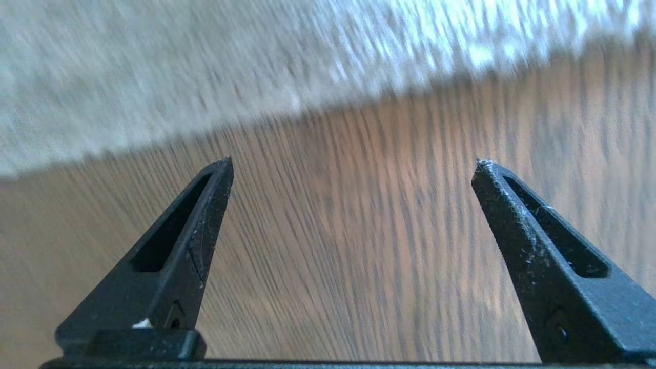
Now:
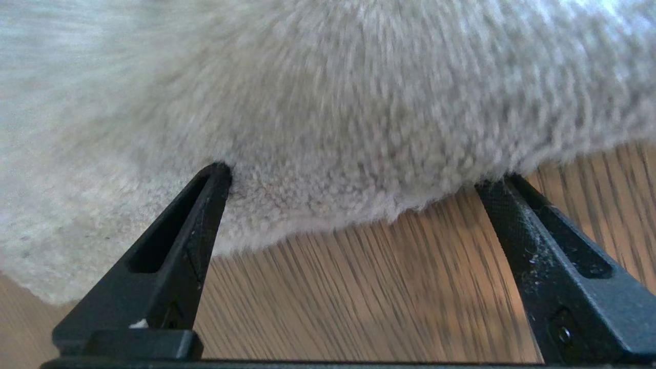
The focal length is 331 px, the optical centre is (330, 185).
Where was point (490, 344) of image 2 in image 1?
[367, 192]
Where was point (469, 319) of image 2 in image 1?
[354, 172]
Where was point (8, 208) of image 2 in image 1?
out of view
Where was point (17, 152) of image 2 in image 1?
out of view
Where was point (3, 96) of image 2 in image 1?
out of view
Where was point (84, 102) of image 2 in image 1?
out of view
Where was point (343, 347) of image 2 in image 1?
[260, 194]
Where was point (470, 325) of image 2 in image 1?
[355, 176]
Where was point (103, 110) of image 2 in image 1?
out of view
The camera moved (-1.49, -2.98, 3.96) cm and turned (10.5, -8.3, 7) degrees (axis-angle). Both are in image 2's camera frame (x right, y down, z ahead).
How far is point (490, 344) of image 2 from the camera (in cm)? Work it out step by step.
Same point in image 1: (367, 192)
Lens distortion: small
Without the rotation = (367, 192) rotated by (-10.5, 8.3, -7) degrees = (422, 247)
Disparity in y = 247 - 344 = -97 px
Pixels from centre = 247 - 185 = 62 px
Depth = (focal length * move down - pixels from centre * move ahead) / disparity = (331 * (-2.98) - 62 * 3.96) / (-97) = (-986.38 - 245.52) / (-97) = -1231.9 / (-97) = 12.7 cm
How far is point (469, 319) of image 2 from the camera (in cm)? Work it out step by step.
Same point in image 1: (354, 172)
Lens distortion: small
Without the rotation = (354, 172) rotated by (-10.5, 8.3, -7) degrees = (405, 227)
Disparity in y = 227 - 319 = -92 px
Pixels from centre = 227 - 185 = 42 px
Depth = (focal length * move down - pixels from centre * move ahead) / disparity = (331 * (-2.98) - 42 * 3.96) / (-92) = (-986.38 - 166.32) / (-92) = -1152.7 / (-92) = 12.5 cm
